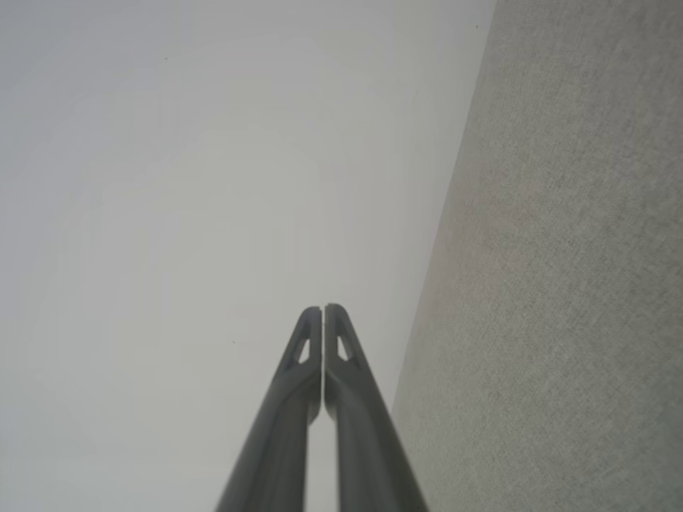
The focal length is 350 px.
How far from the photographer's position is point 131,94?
1.310 ft

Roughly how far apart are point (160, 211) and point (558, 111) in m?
0.460

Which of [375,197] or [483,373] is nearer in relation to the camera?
[483,373]

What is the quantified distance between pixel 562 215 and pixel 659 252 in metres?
0.057

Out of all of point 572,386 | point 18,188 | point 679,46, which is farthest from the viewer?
point 18,188

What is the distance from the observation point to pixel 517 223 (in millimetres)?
237

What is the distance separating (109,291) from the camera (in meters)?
0.519

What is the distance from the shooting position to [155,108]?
411 mm

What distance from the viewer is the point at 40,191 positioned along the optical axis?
1.446 ft

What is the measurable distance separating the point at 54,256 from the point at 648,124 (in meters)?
0.647

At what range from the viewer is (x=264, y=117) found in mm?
441

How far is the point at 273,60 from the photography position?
0.419 meters

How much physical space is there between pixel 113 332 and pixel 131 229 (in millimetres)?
193

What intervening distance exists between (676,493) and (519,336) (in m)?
0.105

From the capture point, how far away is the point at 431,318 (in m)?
0.405

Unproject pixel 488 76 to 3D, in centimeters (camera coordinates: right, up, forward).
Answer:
(12.5, 15.2, 30.3)

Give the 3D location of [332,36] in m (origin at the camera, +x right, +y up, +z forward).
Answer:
(-0.010, 0.265, 0.421)

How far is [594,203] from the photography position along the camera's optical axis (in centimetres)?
17.4

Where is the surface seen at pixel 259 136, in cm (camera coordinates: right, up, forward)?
(-10.6, 15.6, 45.0)

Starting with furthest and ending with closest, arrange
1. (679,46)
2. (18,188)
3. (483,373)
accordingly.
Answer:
(18,188) > (483,373) > (679,46)

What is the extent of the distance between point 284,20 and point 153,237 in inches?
13.19

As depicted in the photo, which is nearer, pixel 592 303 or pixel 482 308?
pixel 592 303

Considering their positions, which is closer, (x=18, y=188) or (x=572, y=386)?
(x=572, y=386)
